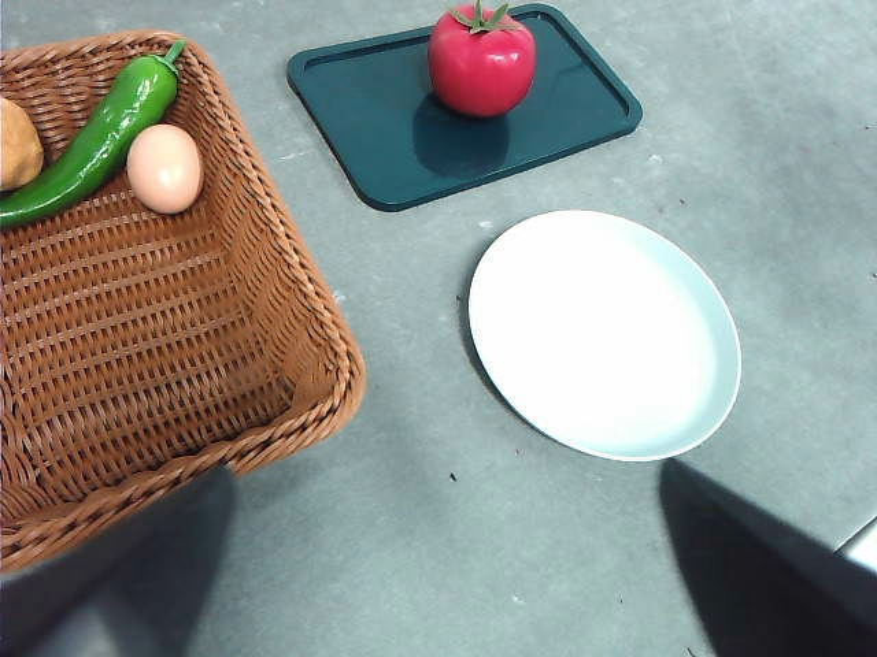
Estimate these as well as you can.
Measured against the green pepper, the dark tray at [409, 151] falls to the right in the image.
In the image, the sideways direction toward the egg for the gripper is left.
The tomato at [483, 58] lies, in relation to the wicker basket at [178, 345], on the right side of it in the image.
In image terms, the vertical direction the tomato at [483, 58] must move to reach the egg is down.
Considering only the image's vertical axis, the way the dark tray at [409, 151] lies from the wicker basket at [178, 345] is up.
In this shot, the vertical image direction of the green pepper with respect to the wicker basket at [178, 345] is up.
